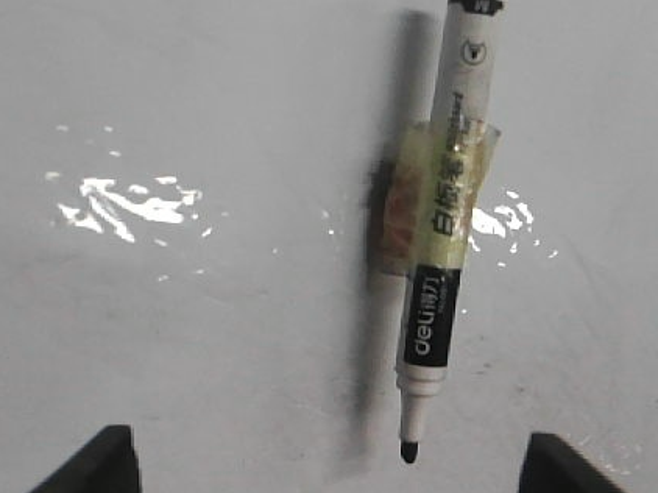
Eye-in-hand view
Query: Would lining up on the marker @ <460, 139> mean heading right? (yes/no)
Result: Yes.
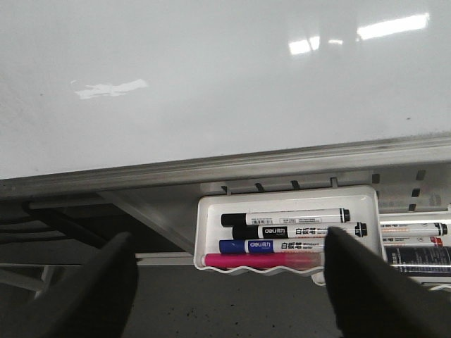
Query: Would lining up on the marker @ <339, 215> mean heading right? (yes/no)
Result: Yes.
